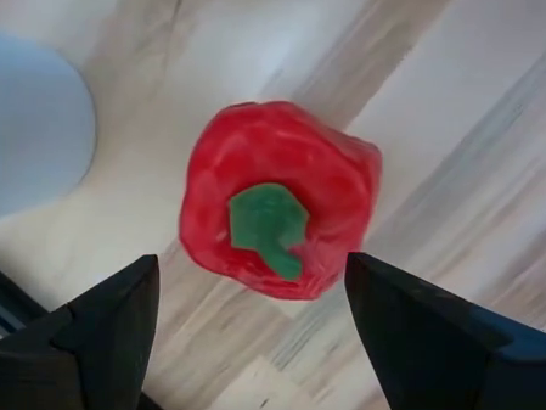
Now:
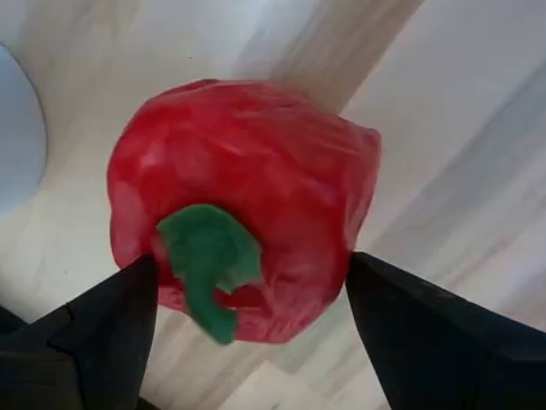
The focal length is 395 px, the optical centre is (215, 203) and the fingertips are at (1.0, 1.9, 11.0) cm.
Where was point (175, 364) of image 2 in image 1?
[178, 355]
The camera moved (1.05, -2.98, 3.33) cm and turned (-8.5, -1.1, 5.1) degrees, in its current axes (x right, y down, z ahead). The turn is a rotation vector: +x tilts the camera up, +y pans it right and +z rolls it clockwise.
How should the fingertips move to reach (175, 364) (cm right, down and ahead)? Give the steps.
Same point in image 1: (178, 355)
Lens distortion: small
Without the rotation = (178, 355) rotated by (8.5, 1.1, -5.1) degrees = (198, 293)
Shift in y = 293 - 364 = -71 px
Pixels from centre = 293 - 203 = 90 px
Depth = (focal length * move down - pixels from centre * move ahead) / shift = (395 * (-2.98) - 90 * 3.33) / (-71) = (-1177.1 - 299.7) / (-71) = -1476.8 / (-71) = 20.8 cm
Right of the camera = (x - centre x) * depth / focal length = (175 - 215) * 20.8 / 395 = -2.1 cm
Down from the camera = (y - centre y) * depth / focal length = (364 - 203) * 20.8 / 395 = 8.5 cm
Offset = (right, down, depth) - fingertips = (-2.1, 8.5, 20.8) - (1.0, 1.9, 11.0) = (-3.1, 6.6, 9.8) cm
Would the fingertips close on that exact spot? no
